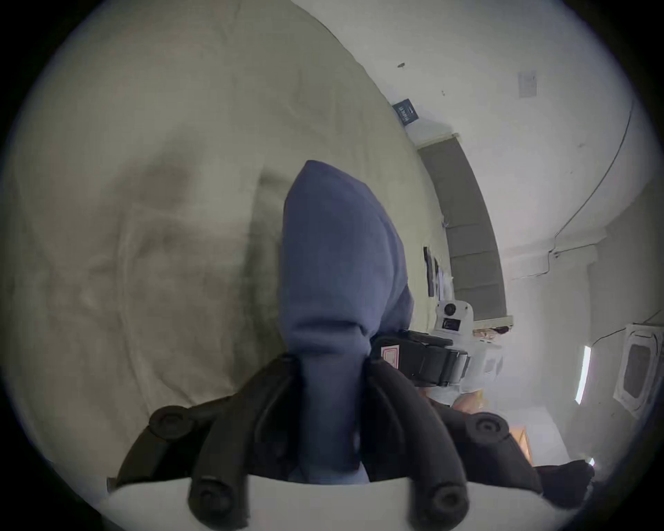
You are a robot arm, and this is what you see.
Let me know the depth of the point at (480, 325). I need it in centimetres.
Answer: 73.0 centimetres.
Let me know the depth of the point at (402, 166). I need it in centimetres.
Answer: 47.6 centimetres.
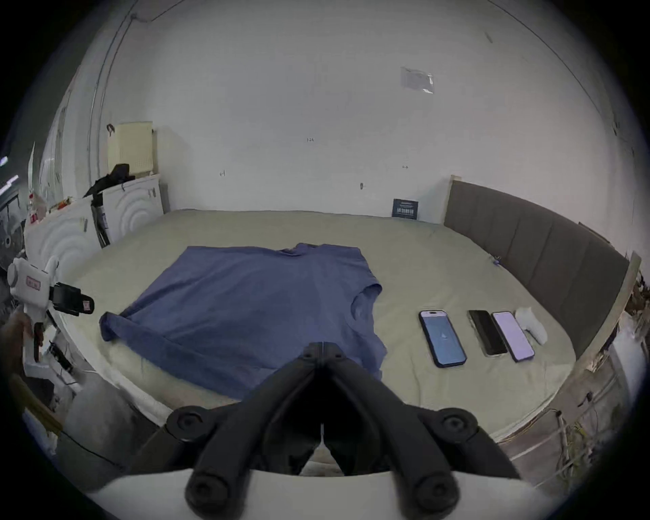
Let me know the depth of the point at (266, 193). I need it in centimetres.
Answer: 120.9 centimetres.
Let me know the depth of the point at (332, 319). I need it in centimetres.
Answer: 37.3 centimetres.
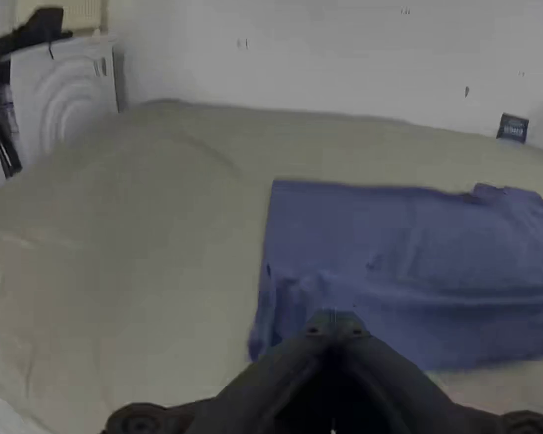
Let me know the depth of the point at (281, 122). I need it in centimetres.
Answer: 89.0 centimetres.
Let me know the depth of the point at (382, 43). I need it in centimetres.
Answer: 89.6 centimetres.
